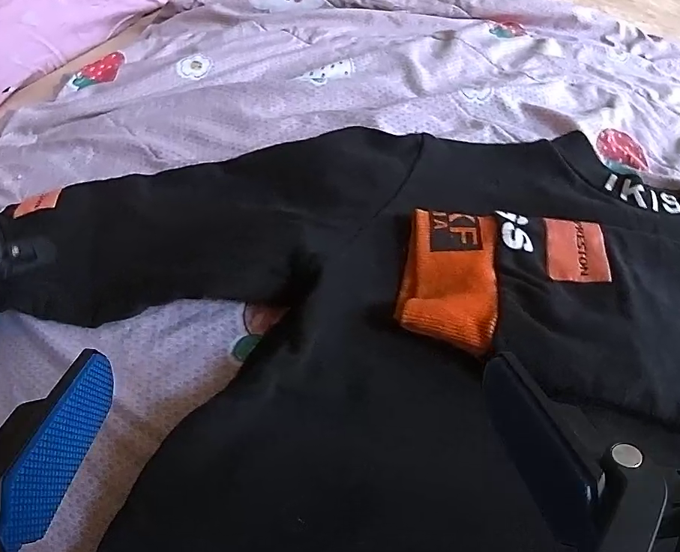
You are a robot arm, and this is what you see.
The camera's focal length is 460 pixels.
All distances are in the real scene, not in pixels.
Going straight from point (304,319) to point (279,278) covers 33 mm.
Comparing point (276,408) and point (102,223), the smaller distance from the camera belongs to point (276,408).
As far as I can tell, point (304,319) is 223 mm from the camera.
